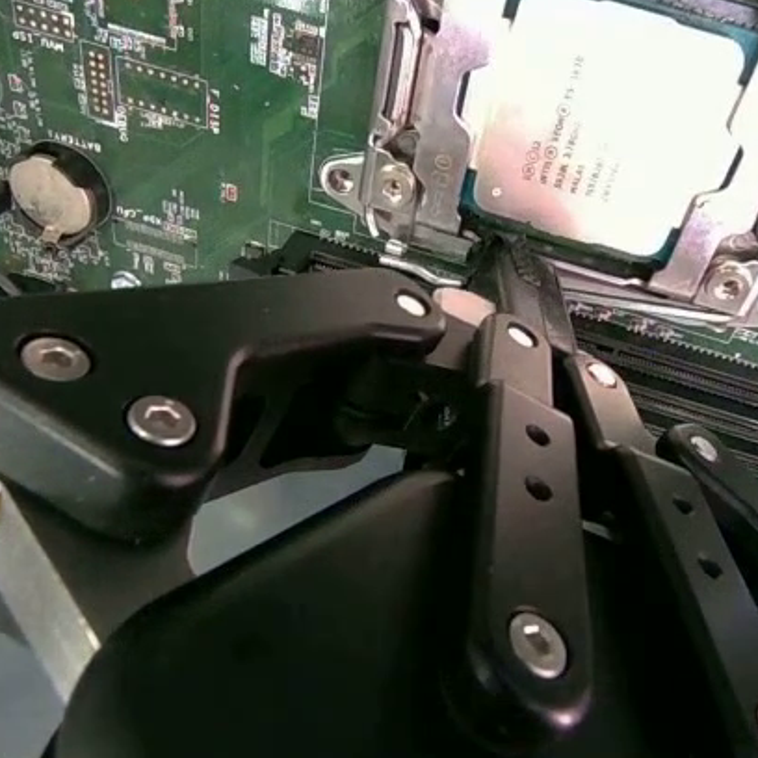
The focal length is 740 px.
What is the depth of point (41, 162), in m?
0.16
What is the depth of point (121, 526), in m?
0.07
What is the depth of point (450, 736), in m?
0.06
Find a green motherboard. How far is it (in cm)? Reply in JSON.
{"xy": [182, 38], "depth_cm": 14.6}
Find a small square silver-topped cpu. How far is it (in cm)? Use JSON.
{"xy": [612, 95], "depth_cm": 12.8}
